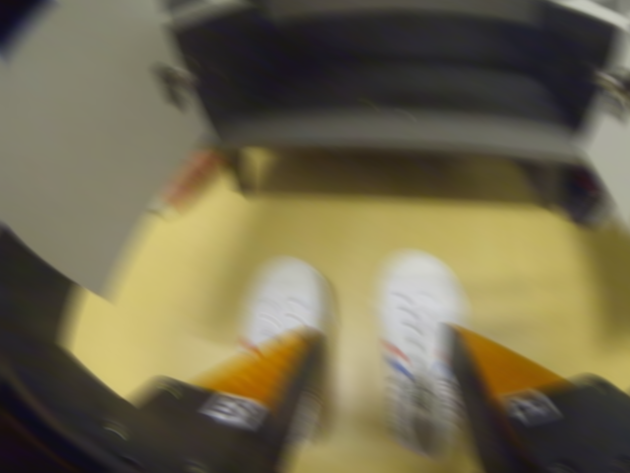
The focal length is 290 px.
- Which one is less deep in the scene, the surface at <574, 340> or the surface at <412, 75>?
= surface at <574, 340>
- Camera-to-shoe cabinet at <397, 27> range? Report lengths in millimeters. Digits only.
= 393
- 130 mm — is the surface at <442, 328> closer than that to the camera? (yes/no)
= No.
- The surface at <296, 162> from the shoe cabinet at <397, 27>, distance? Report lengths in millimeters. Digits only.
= 371
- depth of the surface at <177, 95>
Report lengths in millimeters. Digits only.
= 259
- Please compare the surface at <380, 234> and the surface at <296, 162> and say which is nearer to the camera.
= surface at <380, 234>
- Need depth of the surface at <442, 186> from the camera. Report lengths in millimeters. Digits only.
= 376
